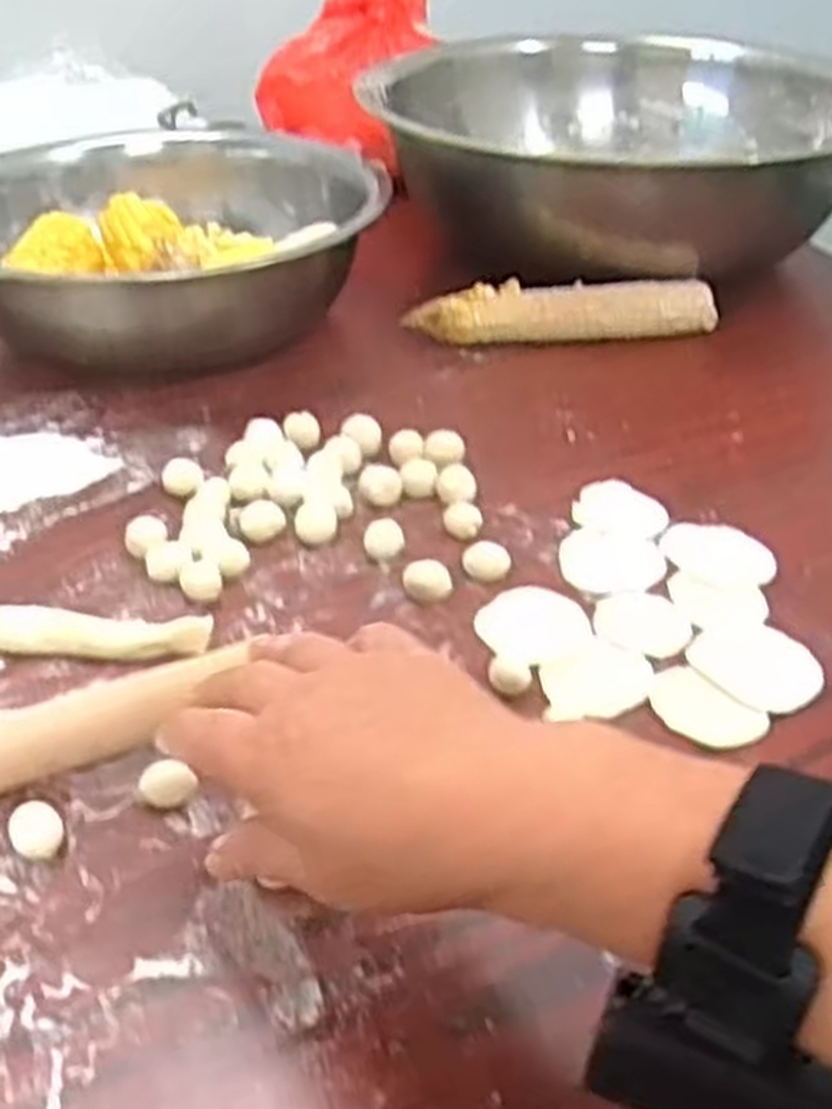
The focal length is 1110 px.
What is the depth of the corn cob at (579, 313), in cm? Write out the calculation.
Edges: (401, 319), (717, 307)
Actual size ≈ 22.1 cm
Size in the image = √((717 − 401)² + (319 − 307)²) = 316 px
Depth = focal length × actual size / size in the image = 1110 × 22.1 / 316 = 77.6 cm
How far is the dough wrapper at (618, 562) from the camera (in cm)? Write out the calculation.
Edges: (557, 558), (667, 570)
Actual size ≈ 5.6 cm
Size in the image = √((667 − 557)² + (570 − 558)²) = 111 px
Depth = focal length × actual size / size in the image = 1110 × 5.6 / 111 = 56.0 cm
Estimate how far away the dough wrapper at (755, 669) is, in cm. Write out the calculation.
Edges: (704, 631), (815, 700)
Actual size ≈ 5.8 cm
Size in the image = √((815 − 704)² + (700 − 631)²) = 131 px
Depth = focal length × actual size / size in the image = 1110 × 5.8 / 131 = 49.1 cm
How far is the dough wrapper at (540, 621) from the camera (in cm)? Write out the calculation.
Edges: (473, 626), (591, 626)
Actual size ≈ 5.5 cm
Size in the image = 591 − 473 = 118 px
Depth = focal length × actual size / size in the image = 1110 × 5.5 / 118 = 51.7 cm
